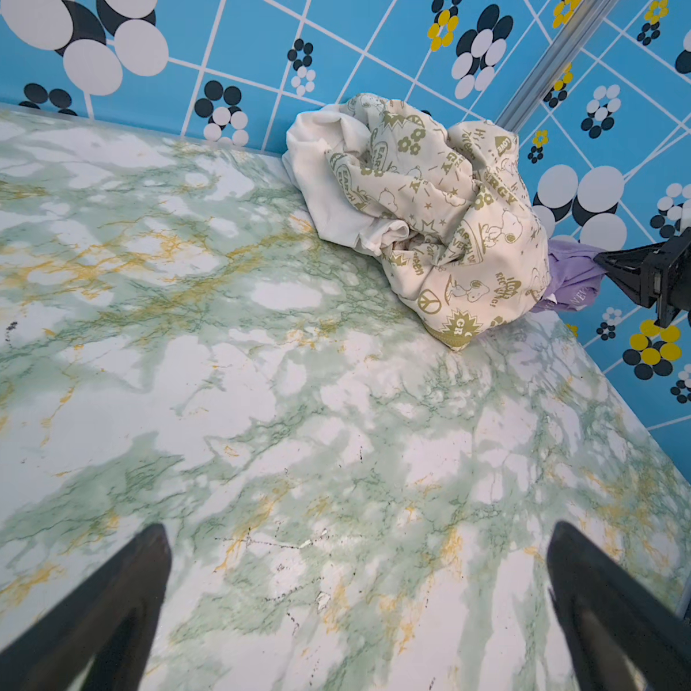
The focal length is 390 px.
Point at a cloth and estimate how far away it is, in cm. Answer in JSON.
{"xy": [415, 193], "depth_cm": 41.7}
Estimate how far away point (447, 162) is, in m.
0.413
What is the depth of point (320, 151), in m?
0.504
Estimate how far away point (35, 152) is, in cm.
37.4
